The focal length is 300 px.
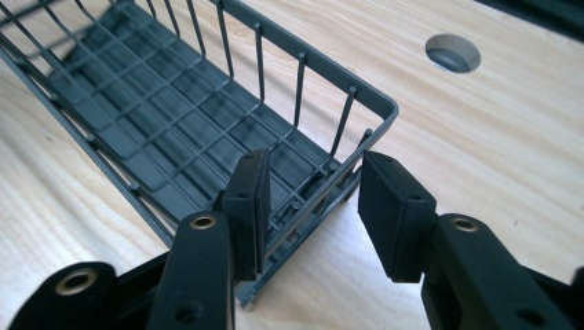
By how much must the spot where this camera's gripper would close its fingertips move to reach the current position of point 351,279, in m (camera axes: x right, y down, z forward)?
(0.028, 0.064, 0.069)

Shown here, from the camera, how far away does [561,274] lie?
0.611 feet

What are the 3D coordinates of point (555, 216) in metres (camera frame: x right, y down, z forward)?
(0.180, 0.036, 0.203)

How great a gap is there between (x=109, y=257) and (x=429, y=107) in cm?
25.3

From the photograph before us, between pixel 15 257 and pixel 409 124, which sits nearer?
pixel 15 257

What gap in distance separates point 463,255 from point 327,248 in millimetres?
134

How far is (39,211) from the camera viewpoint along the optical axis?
0.637ft

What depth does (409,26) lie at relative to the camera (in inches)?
11.18

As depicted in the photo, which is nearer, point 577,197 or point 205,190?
point 205,190

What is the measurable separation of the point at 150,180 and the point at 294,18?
0.200 meters

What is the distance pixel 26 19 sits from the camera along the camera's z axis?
27.2 centimetres

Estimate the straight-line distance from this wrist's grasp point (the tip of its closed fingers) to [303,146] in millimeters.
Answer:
108

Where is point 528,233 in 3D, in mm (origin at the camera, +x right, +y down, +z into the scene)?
(158, 46, 198)

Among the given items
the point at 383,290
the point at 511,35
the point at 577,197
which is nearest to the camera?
the point at 383,290

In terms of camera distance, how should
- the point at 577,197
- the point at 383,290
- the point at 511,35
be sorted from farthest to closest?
the point at 511,35 > the point at 577,197 > the point at 383,290

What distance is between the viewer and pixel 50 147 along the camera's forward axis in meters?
0.215

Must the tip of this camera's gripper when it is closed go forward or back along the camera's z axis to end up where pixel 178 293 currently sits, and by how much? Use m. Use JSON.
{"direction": "back", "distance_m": 0.063}

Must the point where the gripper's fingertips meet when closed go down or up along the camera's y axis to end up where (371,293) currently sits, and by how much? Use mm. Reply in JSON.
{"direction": "down", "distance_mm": 71}

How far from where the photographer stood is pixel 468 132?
0.232 meters

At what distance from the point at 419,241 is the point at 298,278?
0.391ft

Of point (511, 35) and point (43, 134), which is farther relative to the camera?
point (511, 35)

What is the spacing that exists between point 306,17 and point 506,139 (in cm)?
20.2

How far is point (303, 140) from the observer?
222 mm

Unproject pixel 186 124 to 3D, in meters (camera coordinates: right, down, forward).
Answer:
(-0.073, -0.028, 0.210)

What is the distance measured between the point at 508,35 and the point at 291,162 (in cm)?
25.3

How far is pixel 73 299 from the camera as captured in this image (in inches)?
2.02

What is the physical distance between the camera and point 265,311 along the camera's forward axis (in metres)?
0.172
